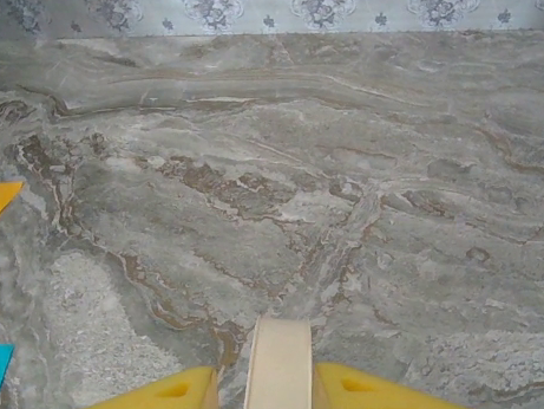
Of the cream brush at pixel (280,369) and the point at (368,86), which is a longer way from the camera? I think the point at (368,86).
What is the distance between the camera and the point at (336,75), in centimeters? About 44.9 centimeters from the camera.
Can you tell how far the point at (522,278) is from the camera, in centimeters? About 30.0 centimeters.
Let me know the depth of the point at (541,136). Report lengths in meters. 0.372 meters.
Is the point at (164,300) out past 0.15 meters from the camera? yep
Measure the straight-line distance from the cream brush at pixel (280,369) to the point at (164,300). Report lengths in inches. Close to 9.6 inches.
